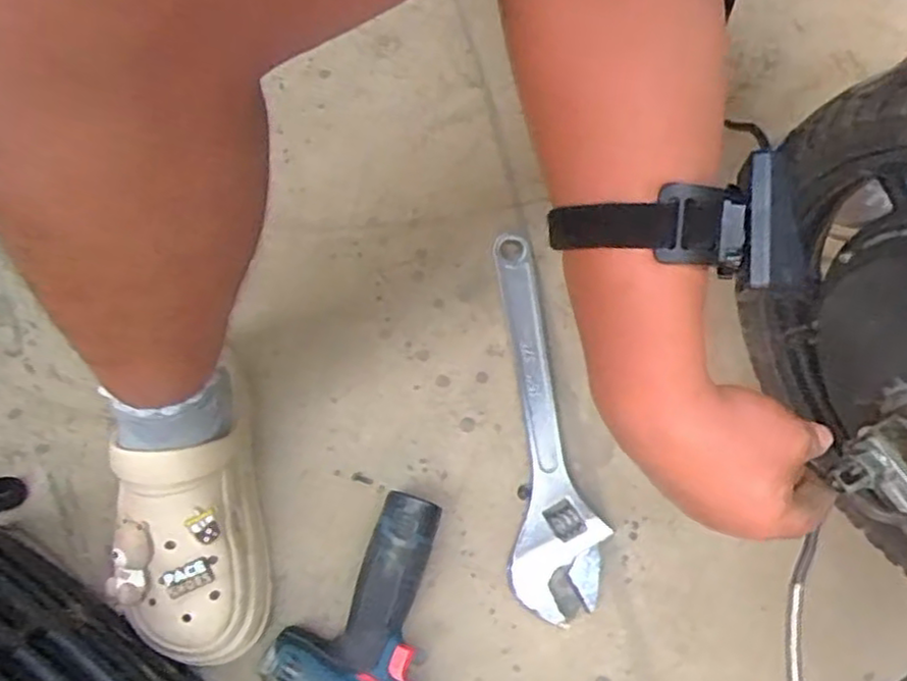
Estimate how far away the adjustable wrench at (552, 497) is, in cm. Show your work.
Edges: (527, 240), (544, 621)
Real size across the view ~ 34.6 cm
Apparent size = sqrt((544 - 527)**2 + (621 - 240)**2) = 381 px
Focal length ~ 710 px
Distance = focal length * real size / apparent size = 710 * 34.6 / 381 = 64.5 cm
